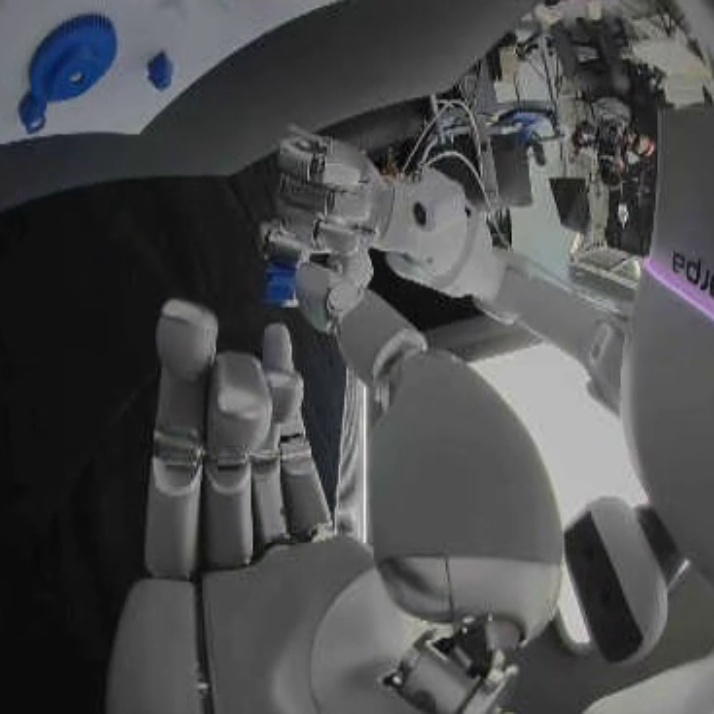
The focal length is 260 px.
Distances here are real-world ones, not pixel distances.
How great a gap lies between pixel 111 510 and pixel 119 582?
13.5cm

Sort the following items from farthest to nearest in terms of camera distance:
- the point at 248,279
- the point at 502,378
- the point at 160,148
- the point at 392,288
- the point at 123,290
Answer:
the point at 392,288, the point at 502,378, the point at 248,279, the point at 123,290, the point at 160,148

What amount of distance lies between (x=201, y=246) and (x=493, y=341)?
98.33 inches

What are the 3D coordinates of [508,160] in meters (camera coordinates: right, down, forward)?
(0.741, -0.770, 1.043)

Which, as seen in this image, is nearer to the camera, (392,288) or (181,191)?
(181,191)

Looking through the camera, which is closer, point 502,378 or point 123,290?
point 123,290

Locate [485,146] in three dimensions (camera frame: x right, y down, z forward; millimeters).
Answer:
(598, -781, 1006)

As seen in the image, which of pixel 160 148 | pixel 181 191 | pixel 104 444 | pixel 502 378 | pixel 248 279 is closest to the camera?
pixel 160 148

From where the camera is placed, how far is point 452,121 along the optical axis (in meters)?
1.065

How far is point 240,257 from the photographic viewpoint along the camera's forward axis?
121.6 centimetres

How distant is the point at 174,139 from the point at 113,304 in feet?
1.470

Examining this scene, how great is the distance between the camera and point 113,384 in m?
0.462

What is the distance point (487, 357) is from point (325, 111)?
228.9 cm

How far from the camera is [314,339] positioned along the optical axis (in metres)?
2.124

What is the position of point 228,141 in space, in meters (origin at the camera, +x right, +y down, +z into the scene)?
(-0.228, -0.326, 0.392)

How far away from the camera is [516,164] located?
1036 mm

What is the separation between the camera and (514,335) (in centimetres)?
230.4

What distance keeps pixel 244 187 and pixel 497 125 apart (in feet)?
4.628

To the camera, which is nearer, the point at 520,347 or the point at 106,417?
the point at 106,417

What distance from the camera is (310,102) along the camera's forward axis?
15.15 inches

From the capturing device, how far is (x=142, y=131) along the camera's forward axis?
0.672 feet

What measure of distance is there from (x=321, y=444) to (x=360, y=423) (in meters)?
0.604

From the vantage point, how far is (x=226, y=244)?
1.108 m
